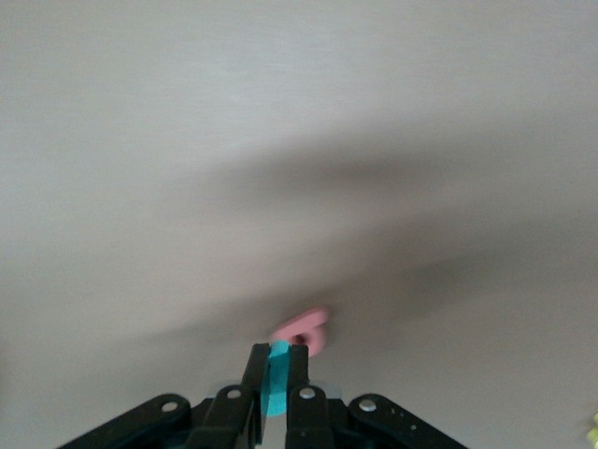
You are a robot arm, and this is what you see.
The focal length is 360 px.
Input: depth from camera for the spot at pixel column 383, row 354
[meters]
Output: The spot at pixel column 383, row 354 sits about 0.225 m away.
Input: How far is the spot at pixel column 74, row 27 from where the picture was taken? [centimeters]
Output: Roughly 18.1 cm from the viewpoint.
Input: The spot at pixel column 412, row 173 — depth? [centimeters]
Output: I'd estimate 19.5 cm.
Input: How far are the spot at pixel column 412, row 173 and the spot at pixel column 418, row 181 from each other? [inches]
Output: Looks like 0.2 in.
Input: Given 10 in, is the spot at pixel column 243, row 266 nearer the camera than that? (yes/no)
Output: yes
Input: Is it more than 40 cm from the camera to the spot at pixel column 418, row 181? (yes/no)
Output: no
